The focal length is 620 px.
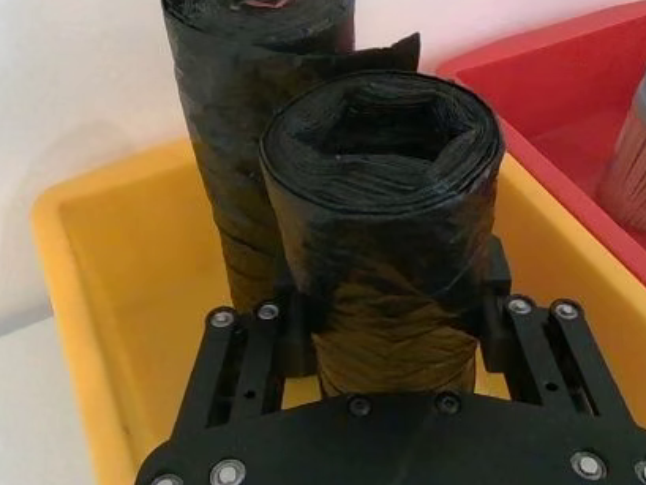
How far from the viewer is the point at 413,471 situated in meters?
0.11

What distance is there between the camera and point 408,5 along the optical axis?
0.907ft

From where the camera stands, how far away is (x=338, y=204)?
11.8 cm

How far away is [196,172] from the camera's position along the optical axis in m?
0.26

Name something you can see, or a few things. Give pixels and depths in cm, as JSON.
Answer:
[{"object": "garbage bag", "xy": [383, 210], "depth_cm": 11.5}]

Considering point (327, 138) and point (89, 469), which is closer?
point (327, 138)

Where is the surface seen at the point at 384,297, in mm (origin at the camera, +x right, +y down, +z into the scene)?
(14, 12, 136)

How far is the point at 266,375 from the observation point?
0.14 m

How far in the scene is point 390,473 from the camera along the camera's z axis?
0.11 metres

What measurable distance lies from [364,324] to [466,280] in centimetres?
2.5

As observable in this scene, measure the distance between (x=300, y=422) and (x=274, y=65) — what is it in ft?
0.25

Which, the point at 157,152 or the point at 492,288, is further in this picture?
the point at 157,152

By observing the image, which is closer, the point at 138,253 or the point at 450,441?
the point at 450,441

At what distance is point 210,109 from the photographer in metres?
0.15

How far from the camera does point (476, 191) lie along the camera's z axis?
0.390 feet

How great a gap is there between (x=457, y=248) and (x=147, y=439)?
0.540 ft

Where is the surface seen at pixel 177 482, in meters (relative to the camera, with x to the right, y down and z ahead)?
(-0.025, 0.041, 0.112)

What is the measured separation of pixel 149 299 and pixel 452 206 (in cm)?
19.9
